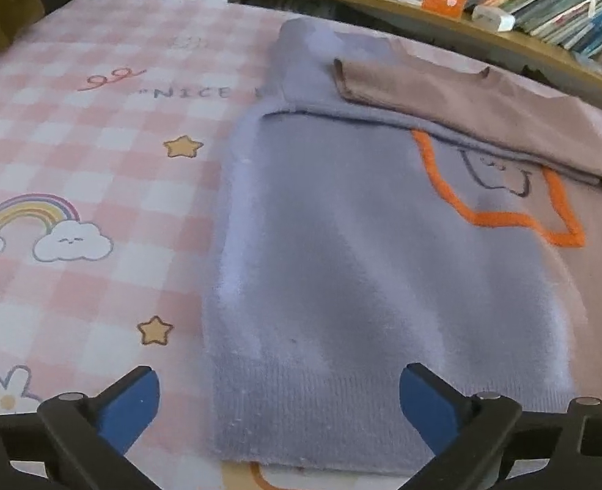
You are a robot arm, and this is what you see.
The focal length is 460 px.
The front-to-back separation from the surface at (74, 330) back to the orange outline motif located at (499, 207) is 10 centimetres.
The range from the camera to the surface at (43, 228) is 22 centimetres.
The orange outline motif located at (499, 207) and the surface at (43, 228) are 28 centimetres apart.
From the look of it, the sweater located at (377, 268) is 23 centimetres from the camera.
The extra depth of the surface at (549, 51) over the surface at (560, 192) is 23 centimetres.
The depth of the surface at (454, 479) is 6 centimetres.
The distance between the lens and the surface at (181, 214) is 25 centimetres.
